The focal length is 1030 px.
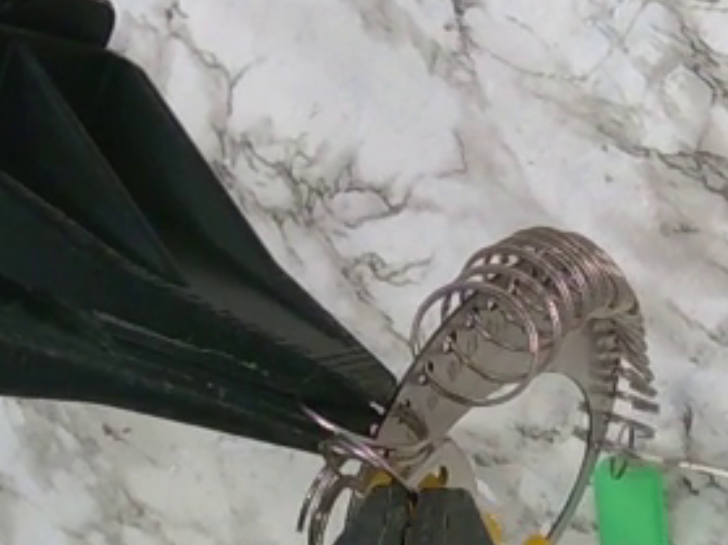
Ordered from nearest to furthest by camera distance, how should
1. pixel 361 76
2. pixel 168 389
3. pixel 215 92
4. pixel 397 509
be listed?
pixel 397 509, pixel 168 389, pixel 361 76, pixel 215 92

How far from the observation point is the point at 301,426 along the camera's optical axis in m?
0.155

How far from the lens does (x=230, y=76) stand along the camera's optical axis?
433 millimetres

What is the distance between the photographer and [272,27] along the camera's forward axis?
42.8cm

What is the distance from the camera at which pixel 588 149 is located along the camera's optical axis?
358mm

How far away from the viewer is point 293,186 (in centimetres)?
40.9

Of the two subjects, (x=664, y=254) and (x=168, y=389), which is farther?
(x=664, y=254)

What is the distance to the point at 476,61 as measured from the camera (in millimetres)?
384

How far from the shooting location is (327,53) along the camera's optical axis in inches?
16.30

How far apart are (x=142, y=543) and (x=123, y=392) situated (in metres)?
0.280

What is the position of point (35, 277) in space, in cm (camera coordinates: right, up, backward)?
(-4.3, -0.1, -14.1)

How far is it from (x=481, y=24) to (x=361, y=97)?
53 mm

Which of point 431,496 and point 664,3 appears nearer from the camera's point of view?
point 431,496

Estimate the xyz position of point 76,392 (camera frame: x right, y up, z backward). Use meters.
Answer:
(-0.040, -0.017, -0.149)

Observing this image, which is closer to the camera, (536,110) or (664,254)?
(664,254)

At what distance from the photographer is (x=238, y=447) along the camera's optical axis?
0.397 metres

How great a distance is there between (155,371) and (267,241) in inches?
10.27

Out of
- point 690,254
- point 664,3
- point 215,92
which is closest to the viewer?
point 690,254

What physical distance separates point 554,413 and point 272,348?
210mm

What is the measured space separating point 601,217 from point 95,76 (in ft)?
0.689

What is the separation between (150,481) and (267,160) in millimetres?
135

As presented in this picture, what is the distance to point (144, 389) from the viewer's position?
0.489ft

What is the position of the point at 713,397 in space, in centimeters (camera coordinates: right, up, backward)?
(11.3, -4.0, -32.2)
